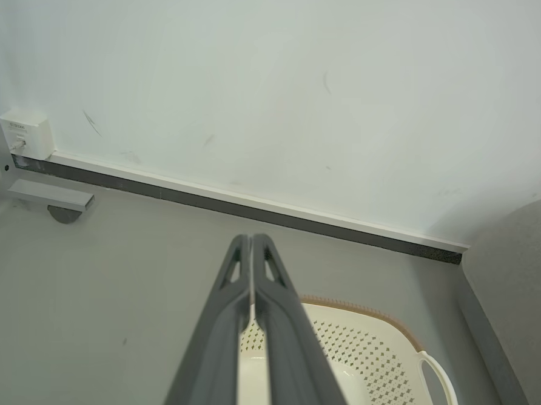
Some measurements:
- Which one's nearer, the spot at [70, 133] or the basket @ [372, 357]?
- The basket @ [372, 357] is nearer the lens.
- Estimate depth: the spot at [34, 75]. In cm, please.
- I'd estimate 57.2 centimeters.
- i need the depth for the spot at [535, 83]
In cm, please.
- Around 56.8 centimeters.
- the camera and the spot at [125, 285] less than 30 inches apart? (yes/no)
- Yes
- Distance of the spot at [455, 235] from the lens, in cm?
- Somewhere near 79.9 centimeters.
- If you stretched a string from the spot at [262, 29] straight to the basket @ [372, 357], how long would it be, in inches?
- They're about 23.5 inches apart.
